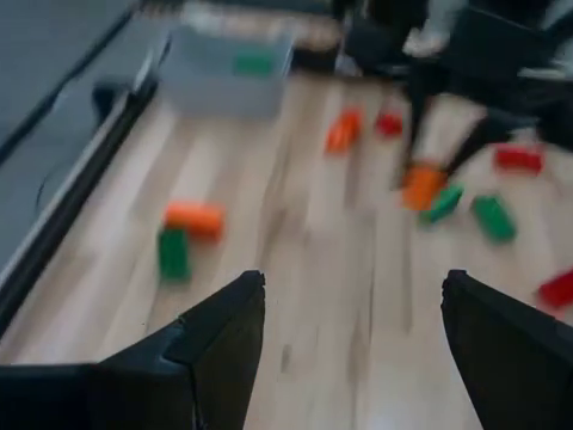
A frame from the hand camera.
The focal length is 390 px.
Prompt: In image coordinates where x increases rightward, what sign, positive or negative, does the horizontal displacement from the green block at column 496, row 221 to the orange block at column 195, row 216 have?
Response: negative

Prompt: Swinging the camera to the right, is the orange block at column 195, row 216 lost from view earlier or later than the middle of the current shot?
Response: earlier

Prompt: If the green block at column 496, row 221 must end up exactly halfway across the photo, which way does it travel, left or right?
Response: left

